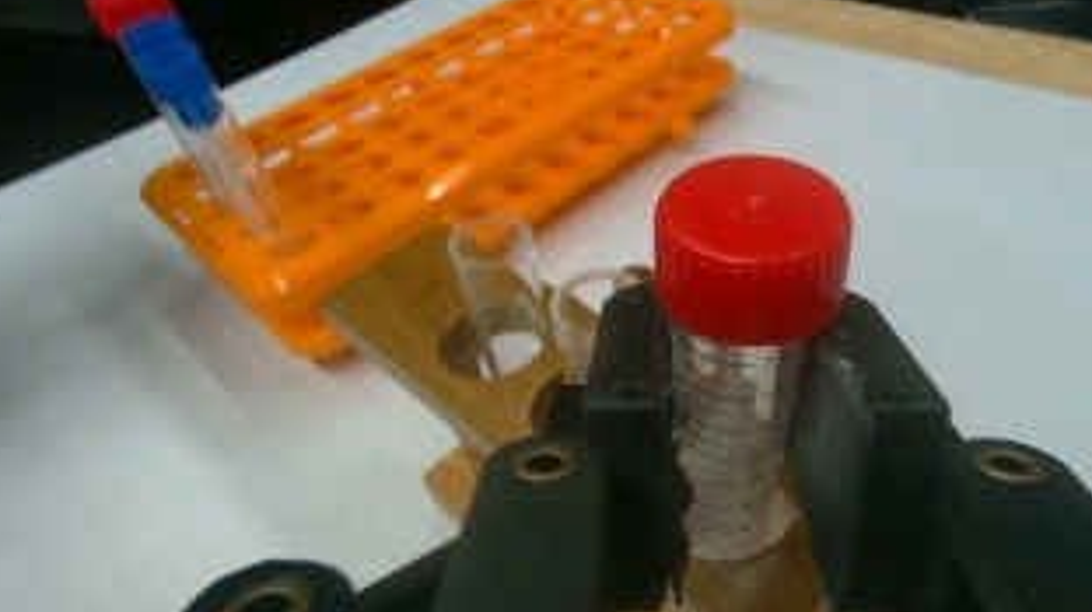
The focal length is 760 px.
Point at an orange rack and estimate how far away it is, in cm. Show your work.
Position in the image: (519, 106)
Endpoints: (217, 275), (732, 22)
Size in pixels = sqrt((732 - 217)**2 + (275 - 22)**2) = 574 px
True size ~ 23.6 cm
Distance from the camera = focal length * true size / size in pixels = 760 * 23.6 / 574 = 31.2 cm
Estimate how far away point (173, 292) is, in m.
0.33
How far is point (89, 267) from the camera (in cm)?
35.3
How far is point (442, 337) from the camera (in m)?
0.15
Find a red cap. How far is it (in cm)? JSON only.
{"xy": [754, 225], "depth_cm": 6.8}
